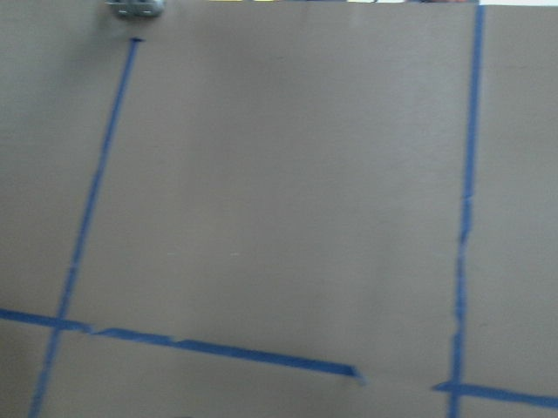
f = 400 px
What's the depth to pixel 485,67, in inches? Use a full sentence.
The camera sees pixel 485,67 at a depth of 16.9 in.
Between pixel 466,289 and pixel 48,37, which is nearer the lens? Use a full sentence.
Between pixel 466,289 and pixel 48,37, the nearer to the camera turns out to be pixel 466,289.
Looking at this photo, what's the depth of pixel 484,156, in inches? Use a full sentence.
Pixel 484,156 lies at roughly 16.0 in from the camera.
From pixel 324,333, how far is pixel 235,219, in inches? Use a full sentence.
The 3D distance between pixel 324,333 and pixel 235,219 comes to 5.7 in.
Range to pixel 387,240, in inches? Use a full sentence.
The z-distance from the camera to pixel 387,240 is 15.7 in.
How far apart are pixel 387,240 and pixel 466,289 in real space, point to point, in inches? Use a full sentence.
The actual distance between pixel 387,240 and pixel 466,289 is close to 3.3 in.
